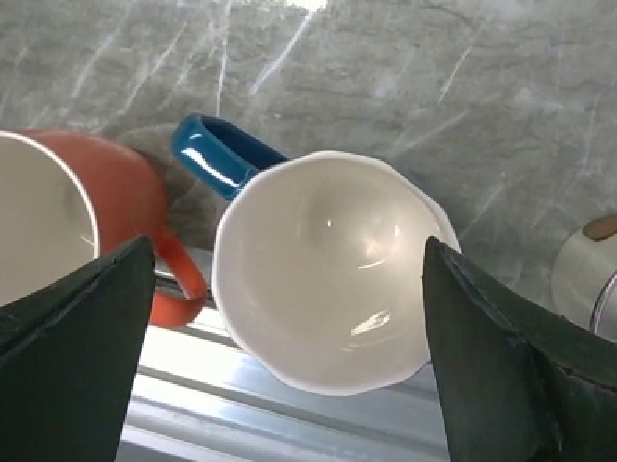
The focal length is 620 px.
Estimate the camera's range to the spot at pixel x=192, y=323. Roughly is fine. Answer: Roughly 34cm
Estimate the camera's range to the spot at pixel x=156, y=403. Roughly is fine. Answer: Roughly 35cm
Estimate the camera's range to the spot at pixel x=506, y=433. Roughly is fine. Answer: Roughly 9cm
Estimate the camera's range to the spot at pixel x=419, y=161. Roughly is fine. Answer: Roughly 30cm
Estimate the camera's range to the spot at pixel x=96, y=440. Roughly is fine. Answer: Roughly 11cm
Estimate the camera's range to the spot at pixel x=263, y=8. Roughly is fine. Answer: Roughly 30cm
